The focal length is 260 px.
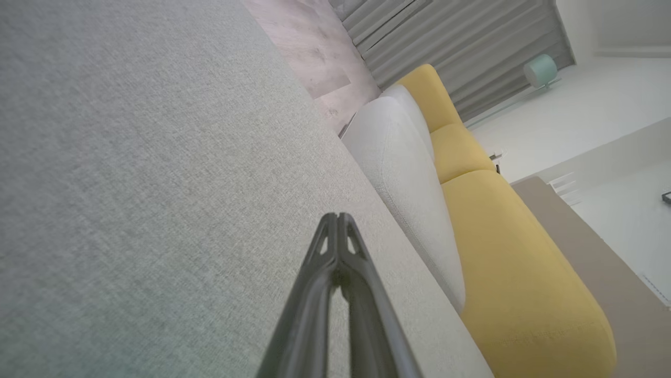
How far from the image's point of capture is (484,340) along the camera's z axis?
743 millimetres

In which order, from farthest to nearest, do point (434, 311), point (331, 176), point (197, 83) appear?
1. point (434, 311)
2. point (331, 176)
3. point (197, 83)

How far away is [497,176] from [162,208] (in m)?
1.695

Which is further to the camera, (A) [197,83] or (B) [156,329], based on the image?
(A) [197,83]

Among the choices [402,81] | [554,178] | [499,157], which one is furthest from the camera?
[402,81]

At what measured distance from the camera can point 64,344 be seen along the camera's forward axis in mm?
83

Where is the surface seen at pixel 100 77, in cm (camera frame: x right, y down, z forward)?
(-12.4, -6.5, 13.0)

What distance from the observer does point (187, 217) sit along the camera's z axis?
136mm

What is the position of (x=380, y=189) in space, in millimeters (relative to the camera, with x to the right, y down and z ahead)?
(110, -25, 619)

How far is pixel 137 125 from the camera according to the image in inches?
5.29

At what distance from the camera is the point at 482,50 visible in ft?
9.753

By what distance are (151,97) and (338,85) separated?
6.213 feet

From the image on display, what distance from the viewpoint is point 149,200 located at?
124mm

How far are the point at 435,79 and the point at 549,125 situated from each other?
1091mm

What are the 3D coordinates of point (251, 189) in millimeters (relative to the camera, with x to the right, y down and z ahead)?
(-59, -8, 180)

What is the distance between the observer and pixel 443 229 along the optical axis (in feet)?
2.639

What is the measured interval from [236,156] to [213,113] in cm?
3.5

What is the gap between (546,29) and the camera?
272.9 centimetres

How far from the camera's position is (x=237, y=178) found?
17.4 centimetres

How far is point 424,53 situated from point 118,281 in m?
3.738

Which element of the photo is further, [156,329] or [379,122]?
[379,122]

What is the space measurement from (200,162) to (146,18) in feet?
0.393

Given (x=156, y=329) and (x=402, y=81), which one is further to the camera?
(x=402, y=81)
